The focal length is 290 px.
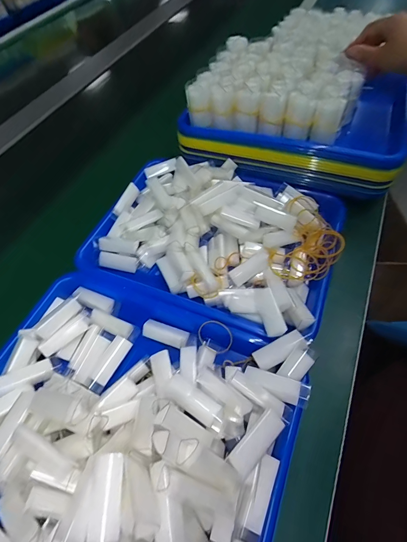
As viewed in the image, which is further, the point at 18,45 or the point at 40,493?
the point at 18,45

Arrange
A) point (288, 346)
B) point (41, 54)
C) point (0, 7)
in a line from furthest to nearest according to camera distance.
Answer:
point (41, 54)
point (0, 7)
point (288, 346)

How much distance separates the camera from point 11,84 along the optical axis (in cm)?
111.4

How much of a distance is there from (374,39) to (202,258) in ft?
1.334

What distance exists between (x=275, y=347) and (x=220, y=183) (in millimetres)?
240

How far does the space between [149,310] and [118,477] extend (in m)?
0.177

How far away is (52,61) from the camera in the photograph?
1.198m

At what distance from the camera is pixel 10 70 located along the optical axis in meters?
1.082

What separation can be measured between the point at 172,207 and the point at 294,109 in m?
0.208

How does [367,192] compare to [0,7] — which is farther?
[0,7]

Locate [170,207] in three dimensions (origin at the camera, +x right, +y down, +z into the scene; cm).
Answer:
(-4.8, -9.1, 41.9)

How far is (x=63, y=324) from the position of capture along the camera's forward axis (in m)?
0.354

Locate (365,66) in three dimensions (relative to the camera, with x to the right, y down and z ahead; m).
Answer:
(0.233, -0.294, 0.421)

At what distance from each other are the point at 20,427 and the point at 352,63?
0.601 metres

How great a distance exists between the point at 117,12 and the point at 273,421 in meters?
1.768

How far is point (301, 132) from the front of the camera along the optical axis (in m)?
0.416

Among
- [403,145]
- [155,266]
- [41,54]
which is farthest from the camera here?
[41,54]

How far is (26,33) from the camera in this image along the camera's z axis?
1032 millimetres

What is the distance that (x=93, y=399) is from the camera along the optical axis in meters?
0.297

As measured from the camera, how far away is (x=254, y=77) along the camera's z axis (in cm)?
41.5

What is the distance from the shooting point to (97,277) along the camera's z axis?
1.270 ft

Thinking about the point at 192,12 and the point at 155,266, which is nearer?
the point at 155,266

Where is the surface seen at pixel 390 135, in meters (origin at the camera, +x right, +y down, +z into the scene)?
(0.393, -0.285, 0.614)
